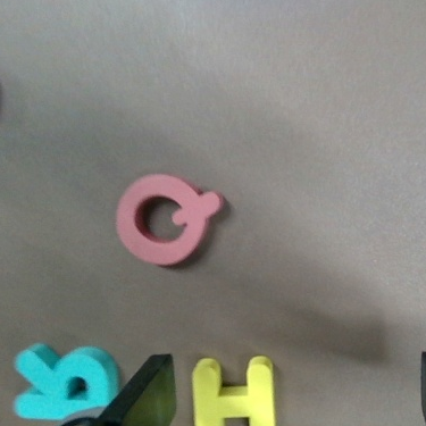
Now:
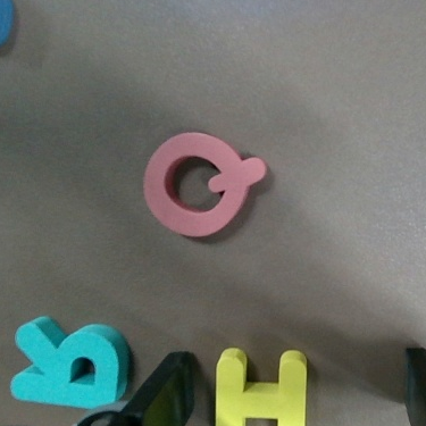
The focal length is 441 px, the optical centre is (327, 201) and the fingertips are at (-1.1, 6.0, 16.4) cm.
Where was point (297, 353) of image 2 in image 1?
[263, 358]
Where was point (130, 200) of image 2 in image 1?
[106, 237]
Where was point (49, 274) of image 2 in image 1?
[41, 307]
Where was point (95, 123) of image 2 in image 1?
[71, 171]
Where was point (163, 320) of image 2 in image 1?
[143, 338]
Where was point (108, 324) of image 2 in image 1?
[96, 346]
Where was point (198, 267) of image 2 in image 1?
[170, 289]
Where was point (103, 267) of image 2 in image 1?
[88, 297]
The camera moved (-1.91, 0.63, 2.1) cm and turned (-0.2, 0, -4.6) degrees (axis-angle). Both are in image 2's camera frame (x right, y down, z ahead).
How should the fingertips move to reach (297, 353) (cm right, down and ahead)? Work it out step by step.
Same point in image 1: (263, 358)
Lens distortion: small
Corrected for the turn = (263, 358) rotated by (0.2, 0, 4.6) degrees = (251, 351)
Shift in x = 251 - 297 = -46 px
Pixels from centre = 251 - 327 = -76 px
Depth = (focal length * move right - pixels from centre * move ahead) / shift = (441 * (-1.91) - (-76) * 2.1) / (-46) = (-842.31 - (-159.6)) / (-46) = -682.71 / (-46) = 14.8 cm
Right of the camera = (x - centre x) * depth / focal length = (297 - 327) * 14.8 / 441 = -1.0 cm
Down from the camera = (y - centre y) * depth / focal length = (353 - 201) * 14.8 / 441 = 5.1 cm
From the fingertips = (right, down, depth) - fingertips = (-1.0, 5.1, 14.8) - (-1.1, 6.0, 16.4) = (0.1, -0.9, -1.6) cm
Would closing now pinch that exact spot? maybe
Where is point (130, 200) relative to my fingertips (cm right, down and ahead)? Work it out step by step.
Same point in image 1: (106, 237)
Lens distortion: small
Corrected for the turn = (106, 237) rotated by (0.2, 0, 4.6) degrees = (104, 218)
Shift in x = 104 - 130 = -26 px
Pixels from centre = 104 - 327 = -223 px
Depth = (focal length * move right - pixels from centre * move ahead) / shift = (441 * (-1.91) - (-223) * 2.1) / (-26) = (-842.31 - (-468.3)) / (-26) = -374.01 / (-26) = 14.4 cm
Right of the camera = (x - centre x) * depth / focal length = (130 - 327) * 14.4 / 441 = -6.4 cm
Down from the camera = (y - centre y) * depth / focal length = (200 - 201) * 14.4 / 441 = 0.0 cm
From the fingertips = (right, down, depth) - fingertips = (-6.4, 0.0, 14.4) - (-1.1, 6.0, 16.4) = (-5.3, -6.0, -2.0) cm
Would closing now pinch that exact spot? no
